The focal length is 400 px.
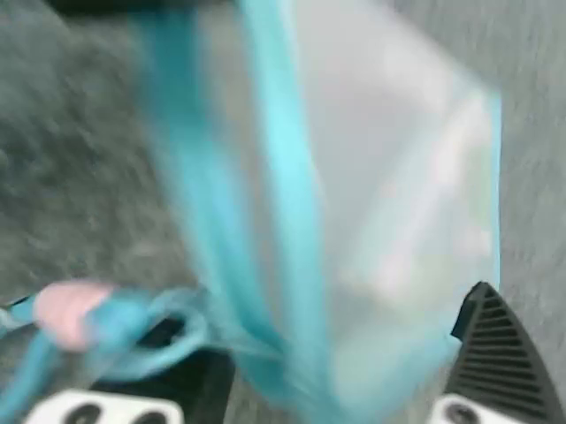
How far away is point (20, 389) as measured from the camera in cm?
15.6

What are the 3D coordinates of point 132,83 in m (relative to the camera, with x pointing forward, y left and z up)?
(0.172, 0.068, 0.056)

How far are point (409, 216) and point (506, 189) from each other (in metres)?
0.08

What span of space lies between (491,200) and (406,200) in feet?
0.23

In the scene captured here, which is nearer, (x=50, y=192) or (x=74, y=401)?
(x=74, y=401)

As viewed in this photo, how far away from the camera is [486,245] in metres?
0.27

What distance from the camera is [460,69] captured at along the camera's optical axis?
25.4 cm

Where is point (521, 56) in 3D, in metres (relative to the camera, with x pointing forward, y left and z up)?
(0.277, -0.160, 0.108)

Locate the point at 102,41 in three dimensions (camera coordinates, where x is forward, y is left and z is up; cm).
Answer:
(16.7, 7.9, 7.2)

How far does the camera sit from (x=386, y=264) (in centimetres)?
24.0

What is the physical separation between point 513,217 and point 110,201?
257mm

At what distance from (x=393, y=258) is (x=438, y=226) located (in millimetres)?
39

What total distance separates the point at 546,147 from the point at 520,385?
0.27m

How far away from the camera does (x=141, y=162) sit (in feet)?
0.57

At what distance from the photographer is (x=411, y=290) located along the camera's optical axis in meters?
0.25

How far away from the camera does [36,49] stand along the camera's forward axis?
15.7 cm

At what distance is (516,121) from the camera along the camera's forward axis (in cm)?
27.8

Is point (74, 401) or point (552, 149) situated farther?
point (552, 149)

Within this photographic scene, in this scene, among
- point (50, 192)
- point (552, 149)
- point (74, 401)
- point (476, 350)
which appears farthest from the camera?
point (552, 149)

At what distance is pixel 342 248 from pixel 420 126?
9.0 cm

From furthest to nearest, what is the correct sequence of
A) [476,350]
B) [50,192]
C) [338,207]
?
[338,207] > [50,192] > [476,350]

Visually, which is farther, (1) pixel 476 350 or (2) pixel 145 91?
(2) pixel 145 91

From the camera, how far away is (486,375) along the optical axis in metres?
0.09
